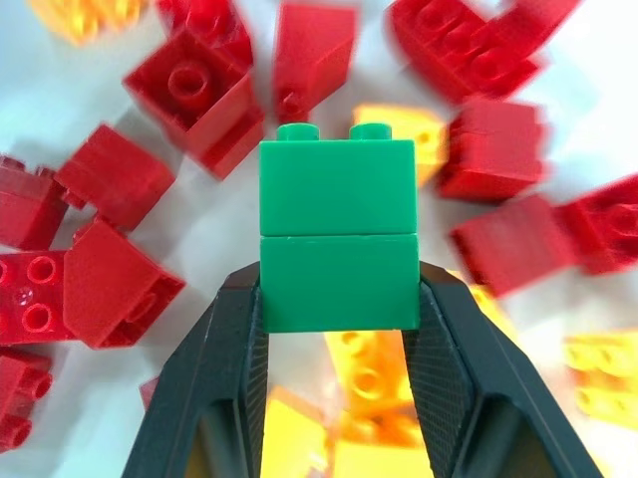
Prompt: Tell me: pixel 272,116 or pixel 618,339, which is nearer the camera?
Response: pixel 618,339

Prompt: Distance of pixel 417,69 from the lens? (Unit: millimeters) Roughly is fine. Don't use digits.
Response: one hundred sixty-nine millimetres

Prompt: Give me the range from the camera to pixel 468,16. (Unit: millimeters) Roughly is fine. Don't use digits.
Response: one hundred fifty-five millimetres

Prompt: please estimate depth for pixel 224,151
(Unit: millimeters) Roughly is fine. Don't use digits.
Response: one hundred forty-six millimetres

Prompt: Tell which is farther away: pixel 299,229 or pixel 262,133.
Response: pixel 262,133

